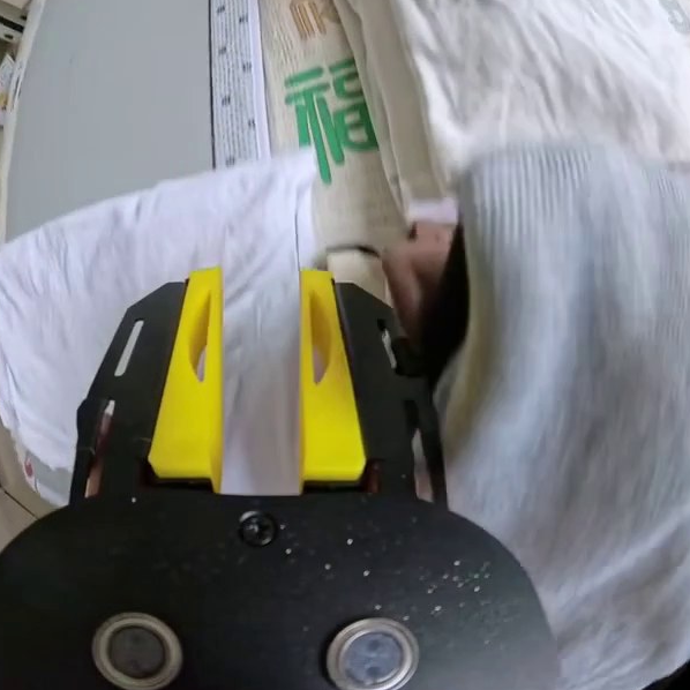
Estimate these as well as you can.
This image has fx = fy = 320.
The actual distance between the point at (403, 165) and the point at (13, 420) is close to 676 millimetres.
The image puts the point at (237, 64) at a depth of 212 millimetres.
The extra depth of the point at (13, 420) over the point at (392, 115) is 178 millimetres.
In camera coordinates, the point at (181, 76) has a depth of 226 millimetres.
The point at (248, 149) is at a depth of 230 millimetres.
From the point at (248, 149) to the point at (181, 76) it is 135 millimetres.
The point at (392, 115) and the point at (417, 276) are 115 millimetres apart.
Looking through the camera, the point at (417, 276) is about 173 millimetres away.
